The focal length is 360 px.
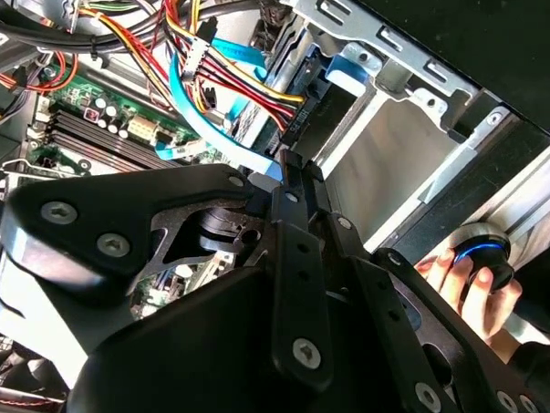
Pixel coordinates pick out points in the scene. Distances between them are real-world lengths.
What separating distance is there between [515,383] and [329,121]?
114mm

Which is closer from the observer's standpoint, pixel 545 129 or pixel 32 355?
pixel 545 129

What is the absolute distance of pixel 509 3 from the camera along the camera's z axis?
0.374 feet

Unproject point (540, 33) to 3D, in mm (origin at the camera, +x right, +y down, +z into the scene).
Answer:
(89, -58, 119)

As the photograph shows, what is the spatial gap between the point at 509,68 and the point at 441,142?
61mm

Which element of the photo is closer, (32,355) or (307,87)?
(307,87)

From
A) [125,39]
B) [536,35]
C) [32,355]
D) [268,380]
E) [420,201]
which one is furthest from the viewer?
[32,355]

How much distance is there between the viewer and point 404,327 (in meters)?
0.083

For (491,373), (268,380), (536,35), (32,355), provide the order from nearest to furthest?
1. (268,380)
2. (491,373)
3. (536,35)
4. (32,355)

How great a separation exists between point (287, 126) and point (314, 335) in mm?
102

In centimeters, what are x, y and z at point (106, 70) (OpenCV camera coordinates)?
(-13.6, -11.0, 28.7)

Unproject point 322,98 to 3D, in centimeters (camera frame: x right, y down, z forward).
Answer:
(2.0, -4.6, 15.4)

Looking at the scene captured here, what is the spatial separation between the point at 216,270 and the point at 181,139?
155 mm

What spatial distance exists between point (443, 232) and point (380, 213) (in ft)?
0.183

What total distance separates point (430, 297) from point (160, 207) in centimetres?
8.4

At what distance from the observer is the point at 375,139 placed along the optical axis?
0.275m

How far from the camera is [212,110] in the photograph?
29.3 cm

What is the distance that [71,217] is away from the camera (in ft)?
0.237

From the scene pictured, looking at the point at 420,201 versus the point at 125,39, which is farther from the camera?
the point at 125,39

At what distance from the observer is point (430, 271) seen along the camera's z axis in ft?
1.336

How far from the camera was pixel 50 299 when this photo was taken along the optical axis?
6.6 centimetres

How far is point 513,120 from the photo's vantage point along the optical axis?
0.141 m

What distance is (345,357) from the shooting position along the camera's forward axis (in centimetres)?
7.7
